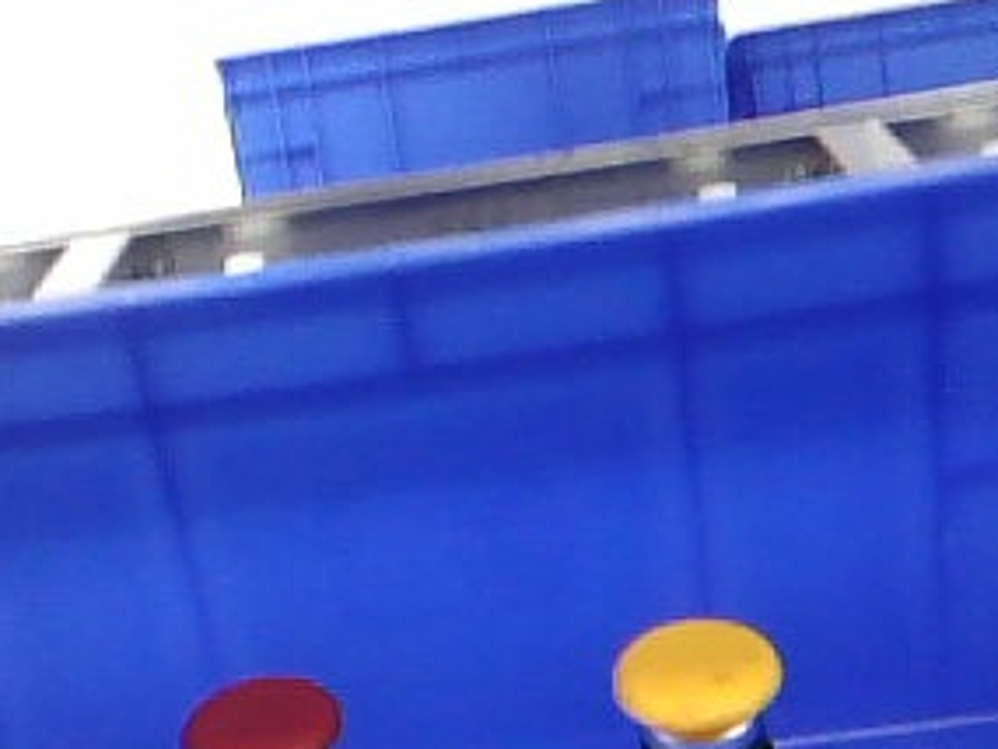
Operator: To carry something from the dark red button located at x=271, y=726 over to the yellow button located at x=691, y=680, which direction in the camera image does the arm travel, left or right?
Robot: right
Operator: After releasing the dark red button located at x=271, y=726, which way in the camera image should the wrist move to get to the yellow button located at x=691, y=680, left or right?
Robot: right
